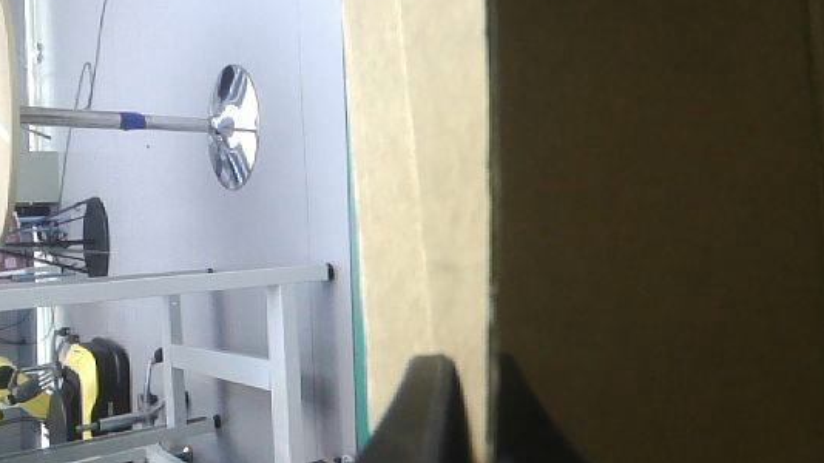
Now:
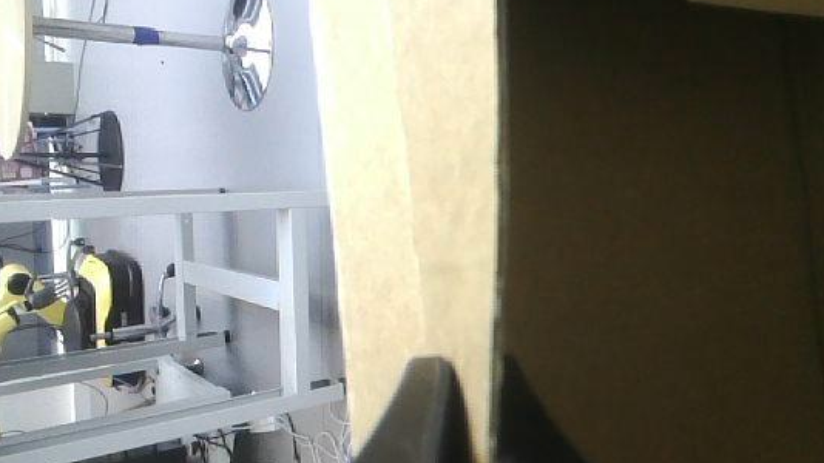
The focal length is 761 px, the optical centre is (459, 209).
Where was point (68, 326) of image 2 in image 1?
[53, 418]
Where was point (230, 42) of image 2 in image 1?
[216, 123]
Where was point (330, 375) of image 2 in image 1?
[325, 456]
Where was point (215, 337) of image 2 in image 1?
[204, 422]
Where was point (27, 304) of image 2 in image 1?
[10, 398]
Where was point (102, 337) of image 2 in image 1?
[88, 428]
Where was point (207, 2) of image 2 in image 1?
[192, 86]
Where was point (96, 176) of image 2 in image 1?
[81, 263]
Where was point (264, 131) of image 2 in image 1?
[251, 209]
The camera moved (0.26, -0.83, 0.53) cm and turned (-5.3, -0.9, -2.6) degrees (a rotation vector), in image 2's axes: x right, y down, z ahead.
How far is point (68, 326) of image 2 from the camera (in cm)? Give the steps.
Same point in image 1: (53, 418)
Lens distortion: small
Without the rotation = (53, 418) rotated by (5.3, 0.9, 2.6) degrees = (69, 325)
Disparity in x = 69 - 68 = 1 px, too small to triangulate
Estimated depth: about 312.3 cm
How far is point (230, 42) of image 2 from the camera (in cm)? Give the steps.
Same point in image 1: (216, 123)
Lens distortion: small
Without the rotation = (216, 123) rotated by (5.3, 0.9, 2.6) degrees = (231, 41)
Disparity in x = 231 - 230 = 1 px, too small to triangulate
Estimated depth: about 235.2 cm
